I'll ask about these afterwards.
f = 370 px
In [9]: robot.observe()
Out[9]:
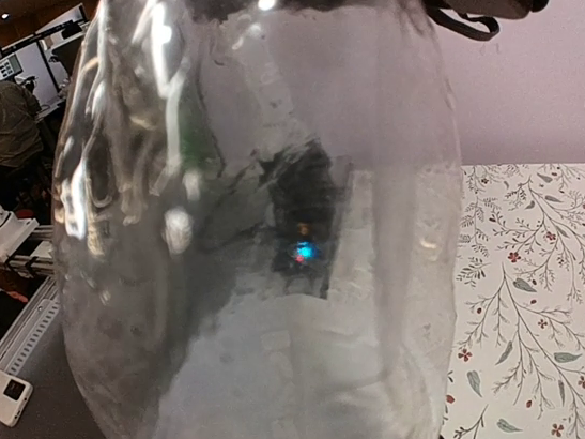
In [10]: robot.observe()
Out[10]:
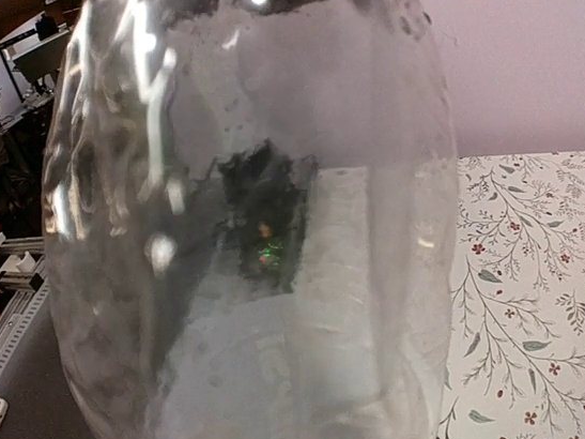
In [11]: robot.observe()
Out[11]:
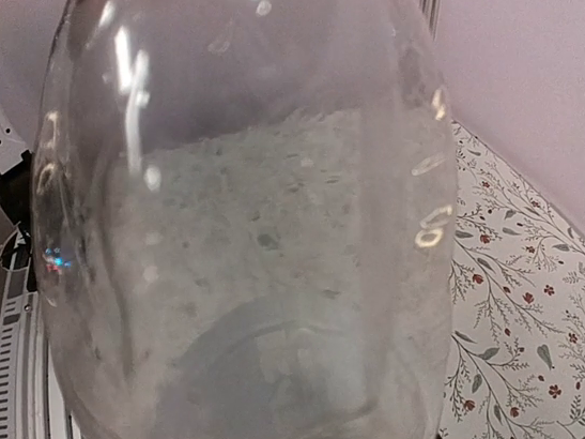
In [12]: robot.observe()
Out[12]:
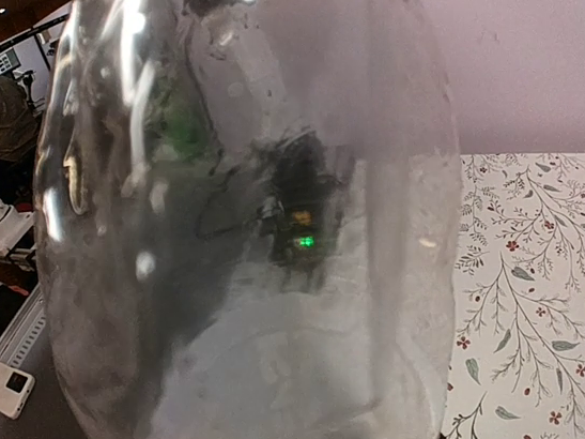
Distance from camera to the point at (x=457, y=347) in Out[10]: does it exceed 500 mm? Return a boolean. False
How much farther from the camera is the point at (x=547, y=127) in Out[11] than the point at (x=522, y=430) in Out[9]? 232 mm
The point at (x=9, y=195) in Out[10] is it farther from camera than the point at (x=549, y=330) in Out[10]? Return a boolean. True
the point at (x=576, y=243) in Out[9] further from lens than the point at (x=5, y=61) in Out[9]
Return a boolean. False
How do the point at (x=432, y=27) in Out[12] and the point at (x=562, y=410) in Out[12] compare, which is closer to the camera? The point at (x=562, y=410) in Out[12]
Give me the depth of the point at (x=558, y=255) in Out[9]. 400 mm
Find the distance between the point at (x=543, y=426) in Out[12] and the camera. 251 mm
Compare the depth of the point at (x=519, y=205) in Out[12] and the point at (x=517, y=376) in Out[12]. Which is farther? The point at (x=519, y=205) in Out[12]
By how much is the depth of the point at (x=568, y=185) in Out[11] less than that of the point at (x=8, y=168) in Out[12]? 1608 mm
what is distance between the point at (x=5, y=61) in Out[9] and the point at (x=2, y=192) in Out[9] 1154 mm
